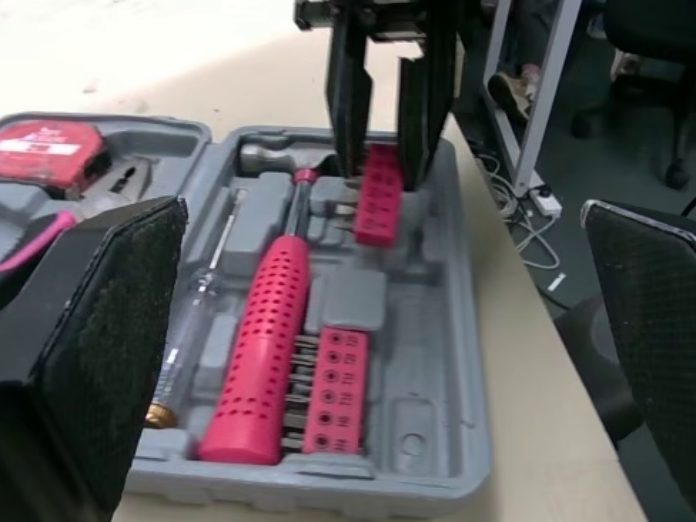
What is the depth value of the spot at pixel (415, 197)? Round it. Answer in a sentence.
Measured from the camera, the spot at pixel (415, 197) is 0.27m away.
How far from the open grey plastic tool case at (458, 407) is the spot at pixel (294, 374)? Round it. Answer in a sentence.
A string stretched from the spot at pixel (294, 374) to the open grey plastic tool case at (458, 407) would measure 0.05m.
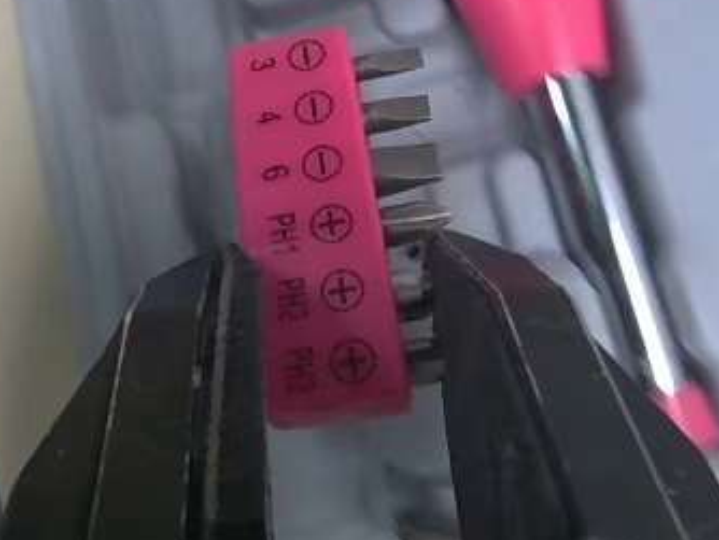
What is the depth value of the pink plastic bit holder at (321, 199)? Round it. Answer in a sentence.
Measured from the camera, the pink plastic bit holder at (321, 199) is 0.10m away.
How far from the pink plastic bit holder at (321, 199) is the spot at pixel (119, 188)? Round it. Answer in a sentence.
A string stretched from the spot at pixel (119, 188) to the pink plastic bit holder at (321, 199) would measure 0.04m.
